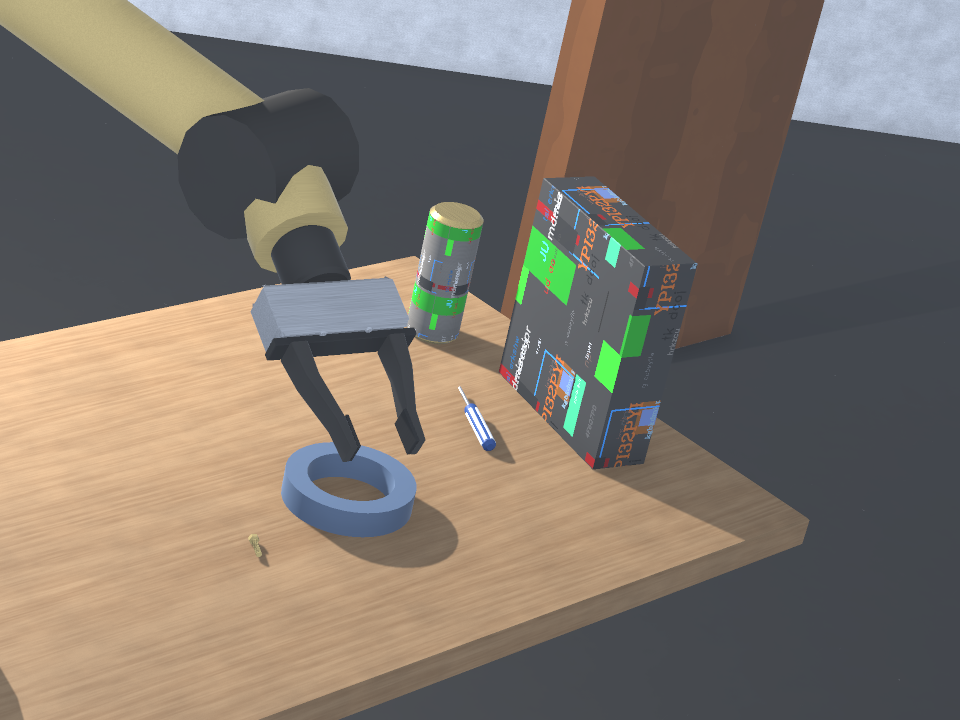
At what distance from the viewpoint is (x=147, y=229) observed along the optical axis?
4.218 meters

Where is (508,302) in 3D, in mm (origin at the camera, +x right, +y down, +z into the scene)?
(49, -98, 3896)

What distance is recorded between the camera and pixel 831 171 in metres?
5.192

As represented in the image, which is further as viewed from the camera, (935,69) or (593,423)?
(935,69)

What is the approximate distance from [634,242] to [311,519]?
388 mm

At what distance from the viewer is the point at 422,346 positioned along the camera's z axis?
87.99 inches

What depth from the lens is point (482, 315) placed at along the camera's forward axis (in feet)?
7.618

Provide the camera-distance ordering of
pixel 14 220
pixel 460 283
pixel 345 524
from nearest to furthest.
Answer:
pixel 345 524 → pixel 460 283 → pixel 14 220

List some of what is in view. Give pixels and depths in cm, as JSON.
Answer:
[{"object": "can", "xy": [444, 272], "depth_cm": 220.4}]

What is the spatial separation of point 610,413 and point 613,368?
44 mm

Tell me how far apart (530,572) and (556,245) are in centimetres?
34.9

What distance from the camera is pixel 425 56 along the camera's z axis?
525.0cm

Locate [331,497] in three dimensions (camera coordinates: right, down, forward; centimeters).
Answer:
(-12.4, 11.5, 190.6)

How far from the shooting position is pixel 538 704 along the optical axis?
3.144 meters

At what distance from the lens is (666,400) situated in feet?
13.211

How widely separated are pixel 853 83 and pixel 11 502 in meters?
3.871

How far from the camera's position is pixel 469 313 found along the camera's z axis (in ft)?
7.612

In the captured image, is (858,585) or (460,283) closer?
(460,283)
